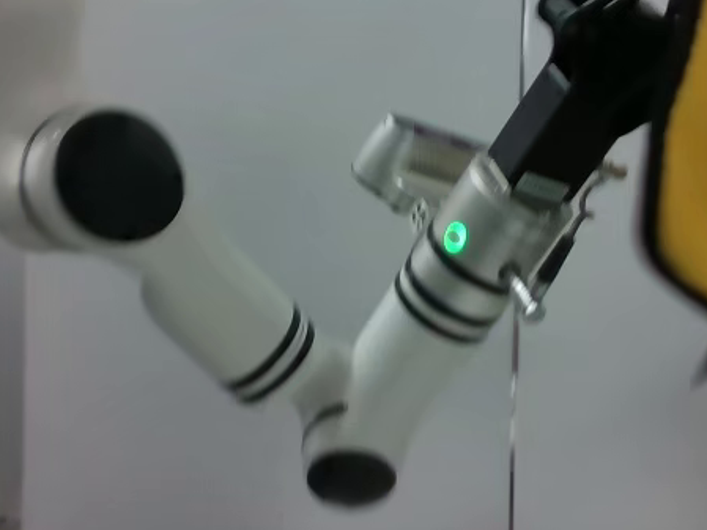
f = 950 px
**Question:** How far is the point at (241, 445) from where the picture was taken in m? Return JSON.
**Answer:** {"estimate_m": 0.812}

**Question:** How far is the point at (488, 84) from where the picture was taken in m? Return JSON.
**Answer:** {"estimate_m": 0.791}

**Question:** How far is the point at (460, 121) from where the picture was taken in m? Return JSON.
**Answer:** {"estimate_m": 0.795}

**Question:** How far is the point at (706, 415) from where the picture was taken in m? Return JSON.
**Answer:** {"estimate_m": 0.805}

